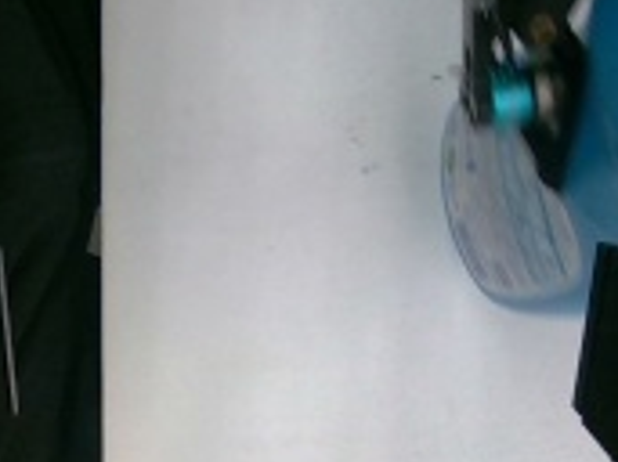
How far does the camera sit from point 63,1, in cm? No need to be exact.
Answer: 38
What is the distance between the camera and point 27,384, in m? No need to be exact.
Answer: 0.36
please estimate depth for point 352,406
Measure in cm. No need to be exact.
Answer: 36
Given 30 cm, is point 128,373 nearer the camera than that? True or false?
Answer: False.
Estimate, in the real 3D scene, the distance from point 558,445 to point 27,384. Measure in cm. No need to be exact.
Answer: 25
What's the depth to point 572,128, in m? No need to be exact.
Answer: 0.19
